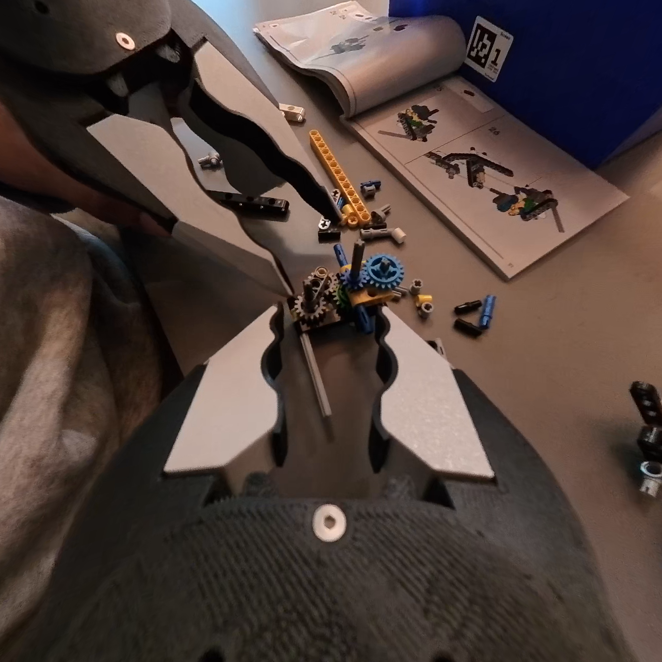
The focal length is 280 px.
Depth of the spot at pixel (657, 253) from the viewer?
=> About 19.1 cm.
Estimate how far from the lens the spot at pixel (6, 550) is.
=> About 10.0 cm.
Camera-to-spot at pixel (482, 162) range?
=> About 22.1 cm.
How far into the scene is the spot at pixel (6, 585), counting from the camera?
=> About 10.5 cm.
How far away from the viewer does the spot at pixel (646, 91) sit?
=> About 17.1 cm.
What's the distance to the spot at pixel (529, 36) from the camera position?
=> About 20.5 cm.
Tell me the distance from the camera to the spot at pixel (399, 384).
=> About 8.5 cm.
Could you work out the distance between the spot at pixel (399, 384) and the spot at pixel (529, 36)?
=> About 29.1 cm.
